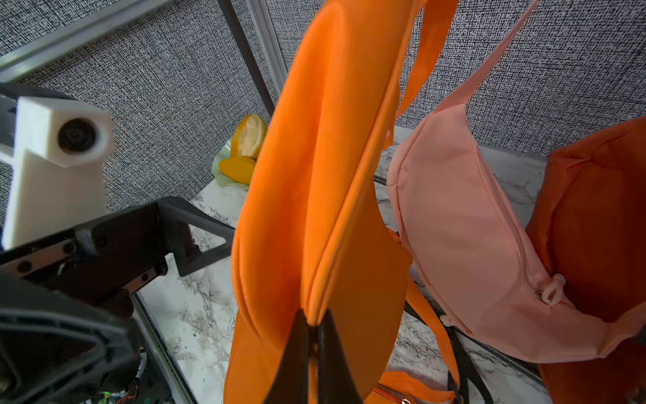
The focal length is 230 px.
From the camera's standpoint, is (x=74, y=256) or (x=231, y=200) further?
(x=231, y=200)

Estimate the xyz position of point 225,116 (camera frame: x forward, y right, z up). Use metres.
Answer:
(0.733, -0.288, 0.240)

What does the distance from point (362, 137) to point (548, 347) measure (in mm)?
334

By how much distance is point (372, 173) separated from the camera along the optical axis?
0.246 feet

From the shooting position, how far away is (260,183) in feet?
0.264

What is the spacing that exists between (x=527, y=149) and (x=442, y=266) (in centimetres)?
42.6

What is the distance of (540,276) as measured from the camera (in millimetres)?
261

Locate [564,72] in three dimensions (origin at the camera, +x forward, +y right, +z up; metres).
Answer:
(0.391, 0.435, 0.200)

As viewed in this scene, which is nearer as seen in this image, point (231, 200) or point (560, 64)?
point (560, 64)

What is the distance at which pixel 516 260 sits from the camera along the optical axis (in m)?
0.257

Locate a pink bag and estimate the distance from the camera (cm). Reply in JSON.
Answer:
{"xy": [471, 227], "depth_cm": 26.4}

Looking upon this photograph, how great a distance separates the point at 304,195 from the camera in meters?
0.083

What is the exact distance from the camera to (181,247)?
0.185 m

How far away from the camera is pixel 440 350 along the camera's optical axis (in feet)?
0.292

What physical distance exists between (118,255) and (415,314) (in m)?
0.385

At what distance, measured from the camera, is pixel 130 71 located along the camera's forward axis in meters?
0.517

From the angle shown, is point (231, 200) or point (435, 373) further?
point (231, 200)

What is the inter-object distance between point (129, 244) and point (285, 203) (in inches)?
5.78
